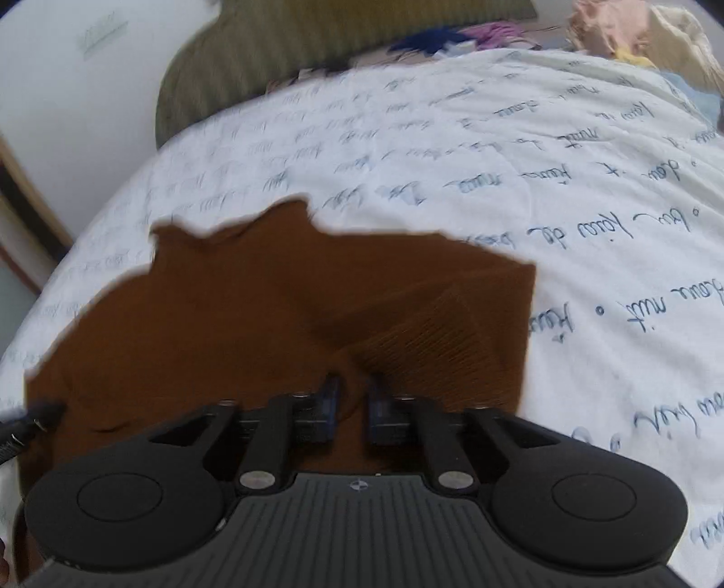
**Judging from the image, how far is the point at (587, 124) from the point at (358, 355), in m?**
0.317

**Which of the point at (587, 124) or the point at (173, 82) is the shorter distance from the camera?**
point at (587, 124)

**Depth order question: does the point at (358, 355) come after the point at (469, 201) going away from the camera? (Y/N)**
N

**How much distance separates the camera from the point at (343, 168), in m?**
0.297

